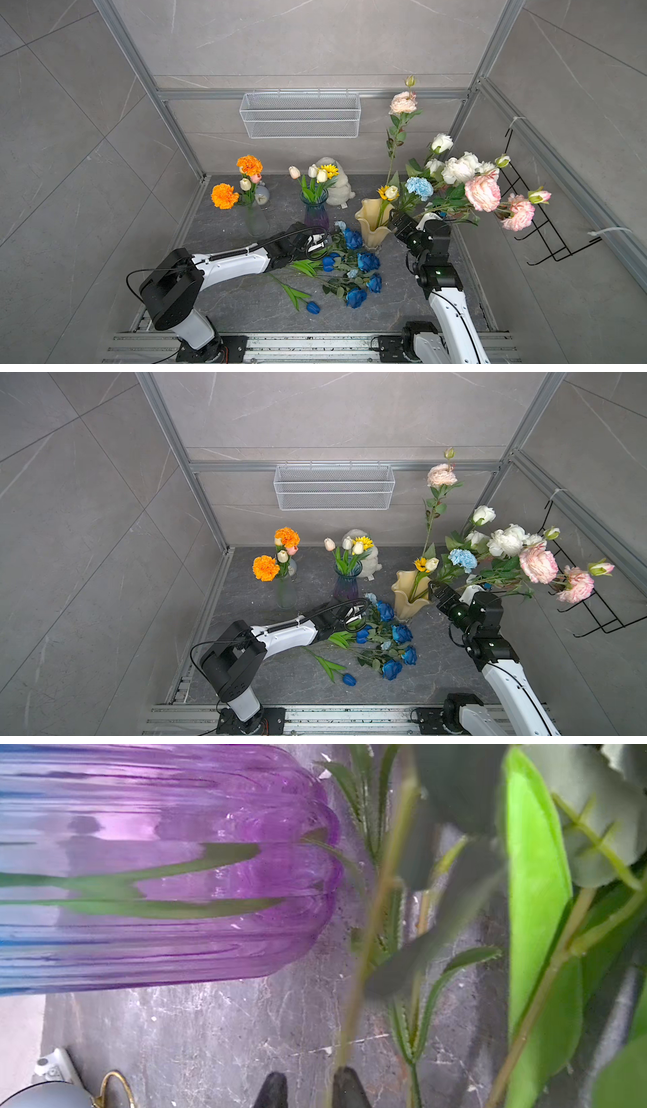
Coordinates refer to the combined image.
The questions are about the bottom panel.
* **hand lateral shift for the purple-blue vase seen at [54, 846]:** left 7 centimetres
